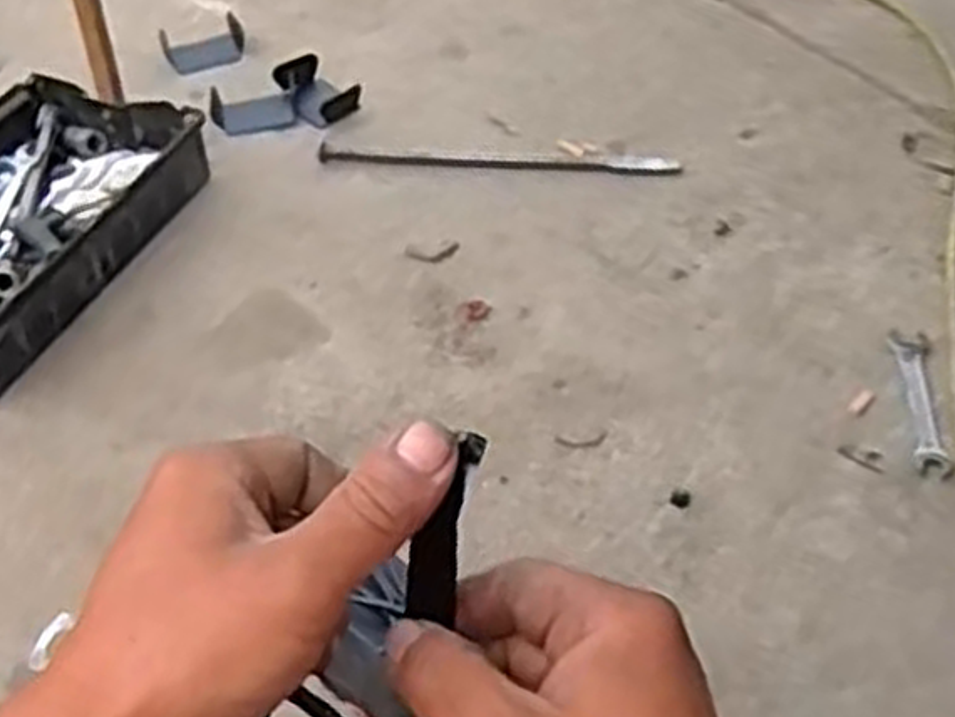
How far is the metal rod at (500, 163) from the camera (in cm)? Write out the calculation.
Endpoints: (317, 154), (683, 168)
True span ≈ 34.7 cm
Span in pixels = sqrt((683 - 317)^2 + (168 - 154)^2) = 366 px
Focal length ≈ 1250 px
Depth = focal length * true span / span in pixels = 1250 * 34.7 / 366 = 118.5 cm
